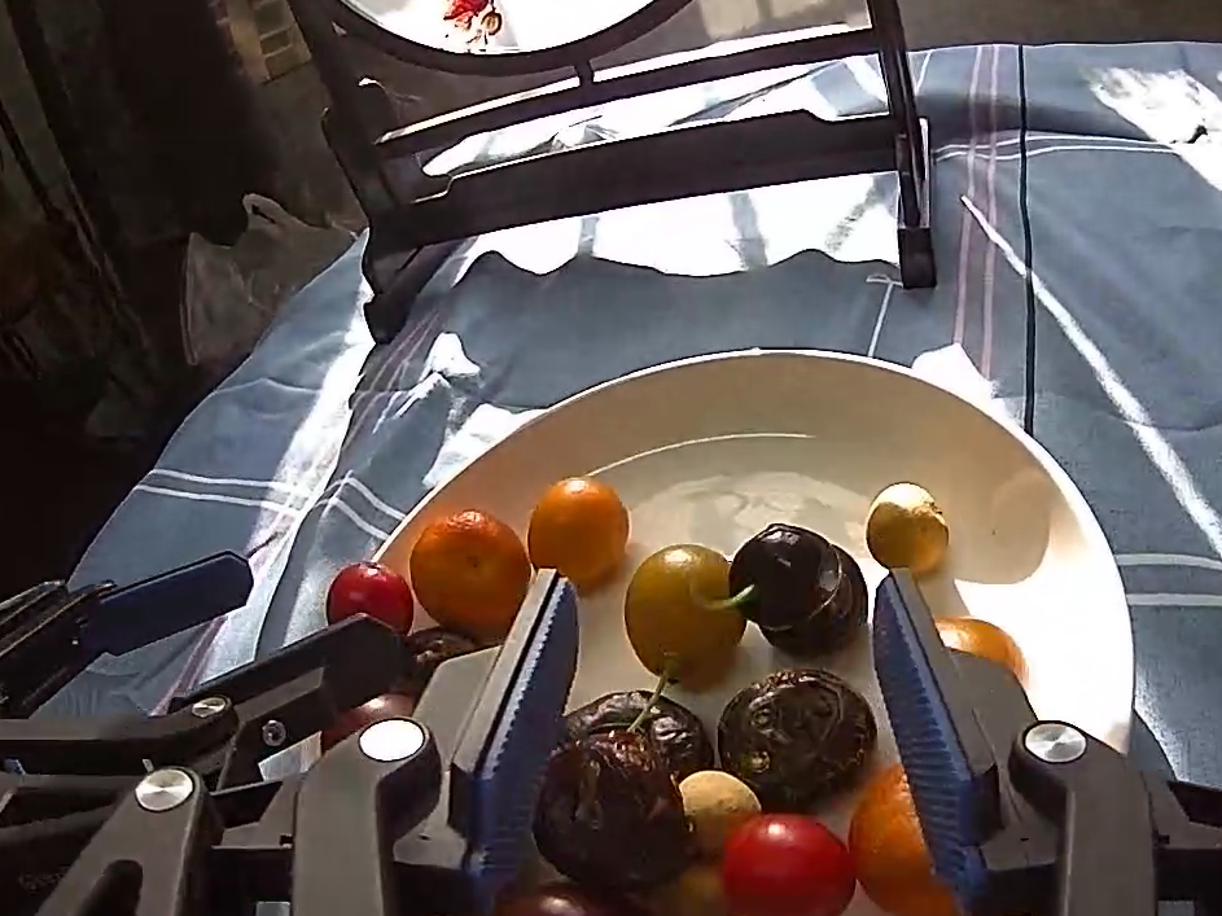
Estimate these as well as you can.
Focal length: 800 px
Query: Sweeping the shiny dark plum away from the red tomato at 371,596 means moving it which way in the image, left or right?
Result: right
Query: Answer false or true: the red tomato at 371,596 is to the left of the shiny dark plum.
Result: true
